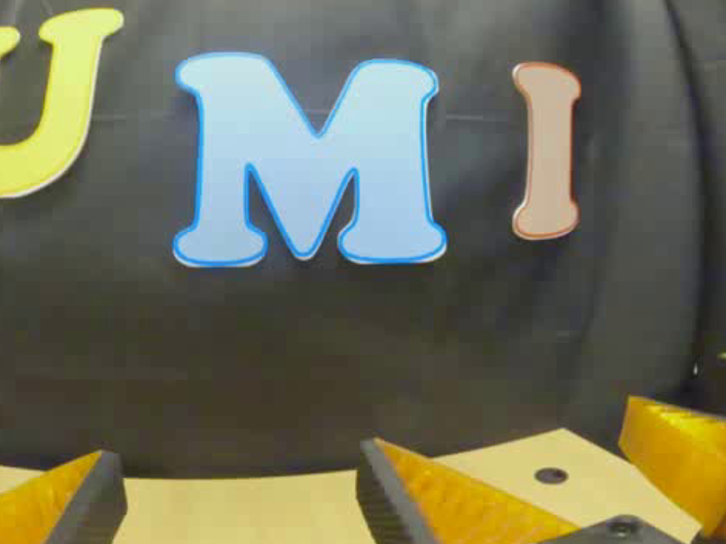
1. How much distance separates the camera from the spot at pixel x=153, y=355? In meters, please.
0.695 m
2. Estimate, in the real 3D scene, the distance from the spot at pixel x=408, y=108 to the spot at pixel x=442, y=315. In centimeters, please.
38.8 cm
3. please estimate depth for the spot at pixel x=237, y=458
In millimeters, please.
750 mm
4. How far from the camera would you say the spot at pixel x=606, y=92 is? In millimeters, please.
907 mm
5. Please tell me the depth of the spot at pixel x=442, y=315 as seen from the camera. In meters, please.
0.819 m
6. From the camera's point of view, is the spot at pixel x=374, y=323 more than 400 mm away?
Yes
